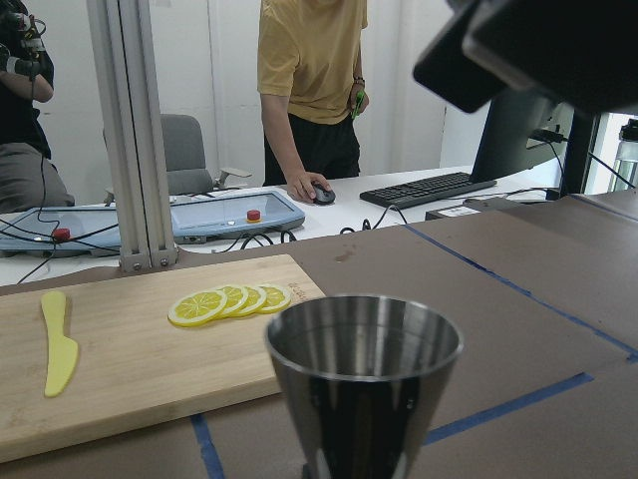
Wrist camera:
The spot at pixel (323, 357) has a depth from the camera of 0.141 m.
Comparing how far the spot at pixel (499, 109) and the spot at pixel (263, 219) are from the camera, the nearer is the spot at pixel (499, 109).
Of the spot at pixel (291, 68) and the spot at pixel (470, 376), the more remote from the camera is the spot at pixel (291, 68).
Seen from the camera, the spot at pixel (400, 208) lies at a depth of 1.193 m.
